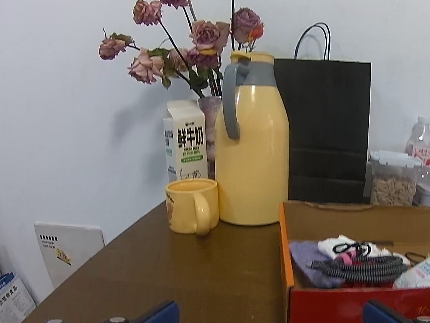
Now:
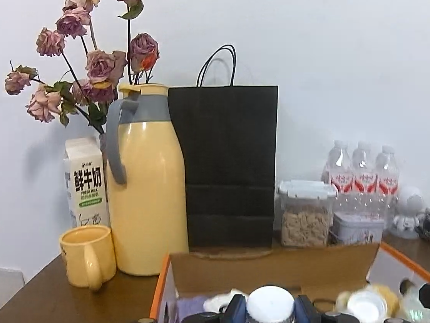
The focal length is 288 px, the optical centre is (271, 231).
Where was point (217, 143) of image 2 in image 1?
[315, 111]
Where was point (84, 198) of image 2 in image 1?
[186, 154]
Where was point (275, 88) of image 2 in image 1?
[368, 64]
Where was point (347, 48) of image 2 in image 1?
[426, 32]
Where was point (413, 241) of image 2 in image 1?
out of view
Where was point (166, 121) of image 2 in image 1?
[273, 87]
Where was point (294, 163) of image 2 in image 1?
[381, 135]
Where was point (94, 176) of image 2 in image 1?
[196, 135]
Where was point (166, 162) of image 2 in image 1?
[275, 122]
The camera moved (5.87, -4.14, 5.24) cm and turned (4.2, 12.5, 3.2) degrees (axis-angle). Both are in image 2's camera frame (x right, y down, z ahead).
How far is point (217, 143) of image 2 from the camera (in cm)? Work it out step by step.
Same point in image 1: (315, 111)
Lens distortion: too large to triangulate
Depth: about 54.4 cm
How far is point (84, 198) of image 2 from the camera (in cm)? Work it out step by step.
Same point in image 1: (186, 154)
Lens distortion: too large to triangulate
Depth: about 47.5 cm
